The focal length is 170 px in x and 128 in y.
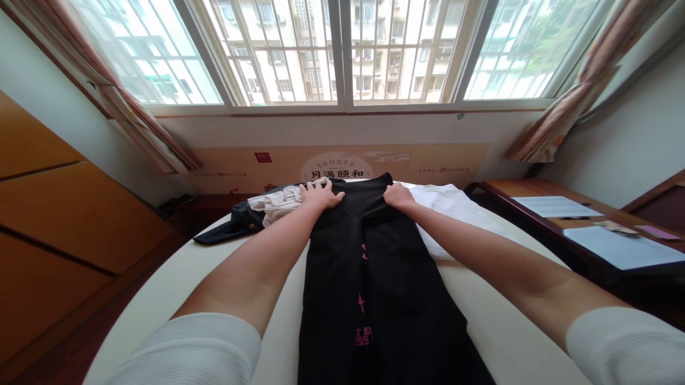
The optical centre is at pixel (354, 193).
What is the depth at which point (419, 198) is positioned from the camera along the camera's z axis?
54.6 cm

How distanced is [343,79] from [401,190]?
42.27 inches

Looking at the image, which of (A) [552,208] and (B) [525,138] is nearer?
(A) [552,208]

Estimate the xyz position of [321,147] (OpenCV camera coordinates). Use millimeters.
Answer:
(-241, -445, 1247)

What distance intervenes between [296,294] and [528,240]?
0.485m

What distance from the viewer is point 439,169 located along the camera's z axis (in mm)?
1406

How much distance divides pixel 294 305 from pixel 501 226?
48.8 cm

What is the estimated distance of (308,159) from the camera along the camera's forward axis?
4.334ft

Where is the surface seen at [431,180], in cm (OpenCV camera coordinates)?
(67.5, -14.5, 150.0)

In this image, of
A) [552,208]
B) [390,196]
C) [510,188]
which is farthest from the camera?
[510,188]

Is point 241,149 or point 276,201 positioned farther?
point 241,149

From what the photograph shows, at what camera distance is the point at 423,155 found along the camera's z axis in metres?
1.325

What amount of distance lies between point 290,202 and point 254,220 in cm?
10.8

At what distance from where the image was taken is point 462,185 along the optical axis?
1.531 metres

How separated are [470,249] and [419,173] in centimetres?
127.9

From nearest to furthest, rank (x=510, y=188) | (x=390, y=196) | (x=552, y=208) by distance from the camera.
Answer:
1. (x=390, y=196)
2. (x=552, y=208)
3. (x=510, y=188)

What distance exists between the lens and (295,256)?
24.7cm

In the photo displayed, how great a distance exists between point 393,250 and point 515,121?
153.4 cm

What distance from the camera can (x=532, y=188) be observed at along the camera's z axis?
113.2 cm

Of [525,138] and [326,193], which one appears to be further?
[525,138]

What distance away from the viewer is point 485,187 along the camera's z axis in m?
1.249

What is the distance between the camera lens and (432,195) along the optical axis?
552mm

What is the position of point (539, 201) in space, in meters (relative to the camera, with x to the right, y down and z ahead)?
(1.056, 0.063, 0.979)
